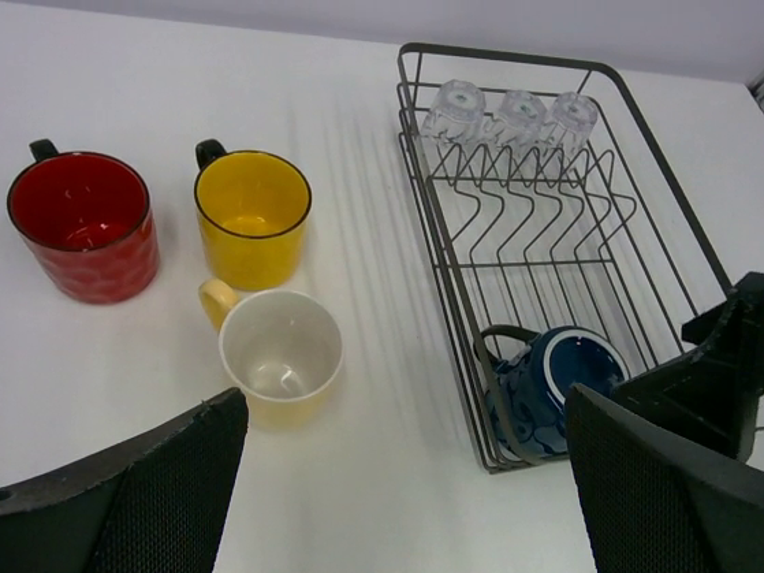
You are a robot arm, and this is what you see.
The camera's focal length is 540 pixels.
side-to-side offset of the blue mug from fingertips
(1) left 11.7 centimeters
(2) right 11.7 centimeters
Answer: (2) right 11.7 centimeters
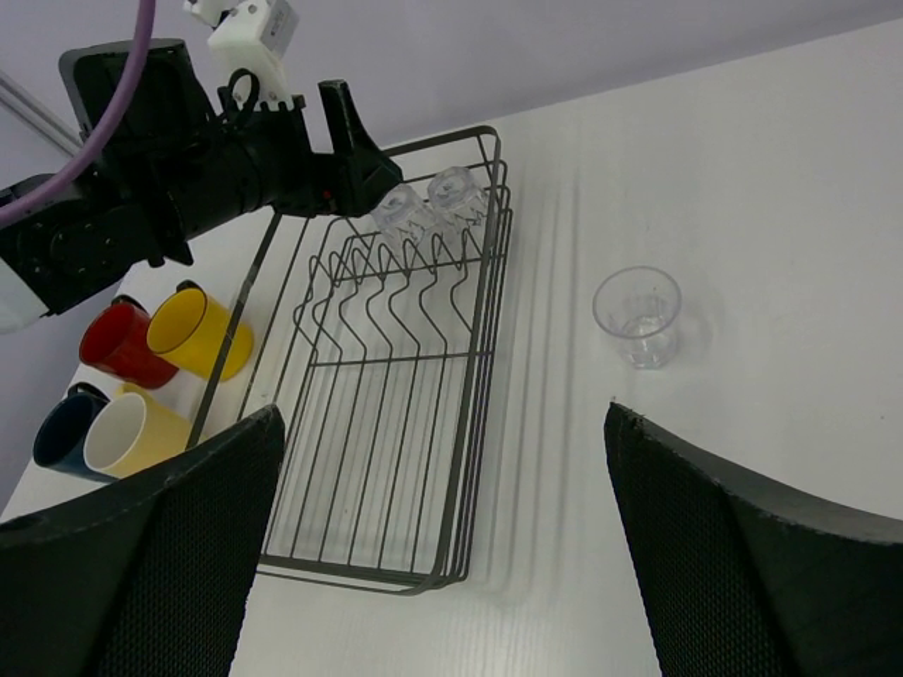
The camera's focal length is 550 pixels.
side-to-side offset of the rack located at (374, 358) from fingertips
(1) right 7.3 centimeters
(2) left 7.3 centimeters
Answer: (2) left 7.3 centimeters
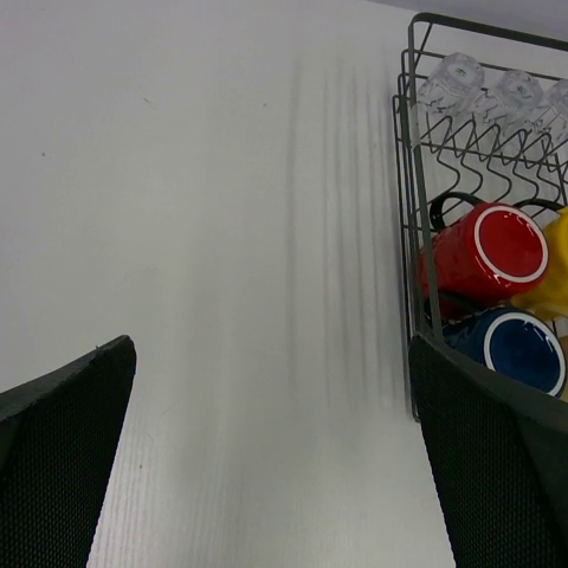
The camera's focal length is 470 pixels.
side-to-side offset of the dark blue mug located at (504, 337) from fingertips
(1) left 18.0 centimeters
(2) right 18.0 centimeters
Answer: (2) right 18.0 centimeters
